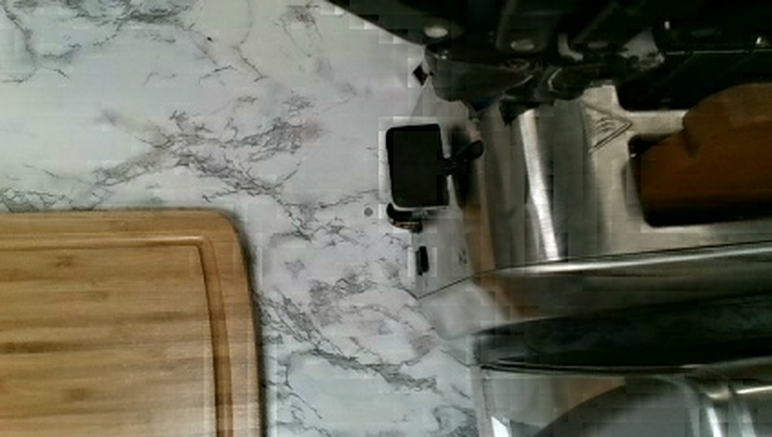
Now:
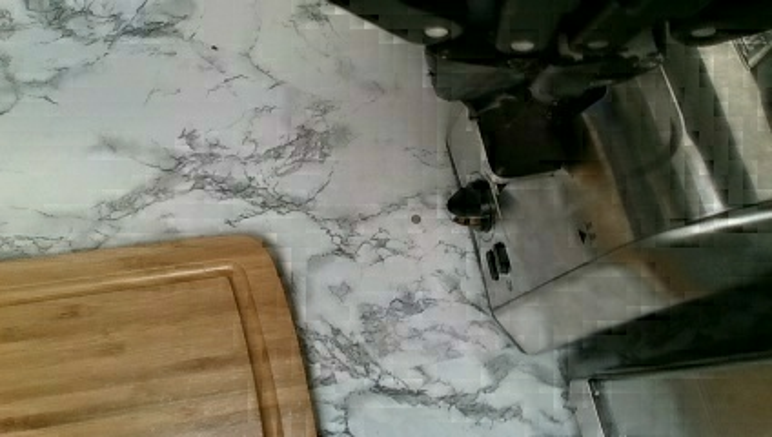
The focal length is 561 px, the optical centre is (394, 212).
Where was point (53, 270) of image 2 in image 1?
[54, 225]
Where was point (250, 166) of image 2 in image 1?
[229, 150]
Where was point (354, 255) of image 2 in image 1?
[310, 238]
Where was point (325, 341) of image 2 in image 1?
[276, 307]
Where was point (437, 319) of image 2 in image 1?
[375, 300]
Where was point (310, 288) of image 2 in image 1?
[269, 262]
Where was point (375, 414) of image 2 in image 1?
[312, 372]
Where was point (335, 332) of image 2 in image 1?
[286, 301]
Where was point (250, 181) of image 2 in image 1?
[227, 163]
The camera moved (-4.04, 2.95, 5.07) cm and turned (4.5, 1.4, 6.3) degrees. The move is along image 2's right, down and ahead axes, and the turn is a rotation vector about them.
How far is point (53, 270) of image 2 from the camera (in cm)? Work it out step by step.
Match in image 1: (54, 225)
Lens distortion: small
Without the rotation = (54, 225) rotated by (-4.5, -1.4, -6.3) degrees = (38, 309)
Parallax in y = 309 − 270 = 39 px
Pixels from centre = 309 − 212 = 97 px
Depth = (focal length × move down − pixels from centre × move ahead) / parallax = (561 × 2.95 − 97 × 5.07) / 39 = (1654.95 − 491.79) / 39 = 1163.16 / 39 = 29.8 cm
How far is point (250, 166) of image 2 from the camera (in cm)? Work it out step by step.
Match in image 1: (229, 150)
Lens distortion: small
Without the rotation = (229, 150) rotated by (-4.5, -1.4, -6.3) degrees = (211, 213)
Parallax in y = 213 − 166 = 47 px
Pixels from centre = 213 − 212 = 1 px
Depth = (focal length × move down − pixels from centre × move ahead) / parallax = (561 × 2.95 − 1 × 5.07) / 47 = (1654.95 − 5.07) / 47 = 1649.88 / 47 = 35.1 cm
